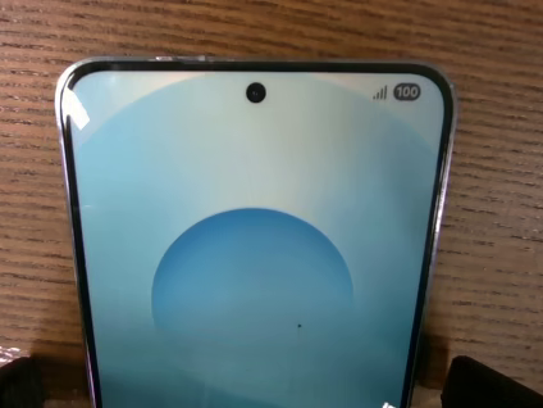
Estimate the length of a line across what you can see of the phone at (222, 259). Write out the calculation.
True span ≈ 7.5 cm
Edge pixels: (76, 259), (432, 259)
Apparent span = 432 - 76 = 356 px
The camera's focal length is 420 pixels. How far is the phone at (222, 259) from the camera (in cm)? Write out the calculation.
Distance = focal length * true span / apparent span = 420 * 7.5 / 356 = 8.8 cm
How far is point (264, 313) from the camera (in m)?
0.090
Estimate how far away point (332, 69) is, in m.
0.077
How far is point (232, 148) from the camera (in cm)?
7.9
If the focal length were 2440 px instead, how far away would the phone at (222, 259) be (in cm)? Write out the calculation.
Distance = focal length * true span / apparent span = 2440 * 7.5 / 356 = 51.4 cm
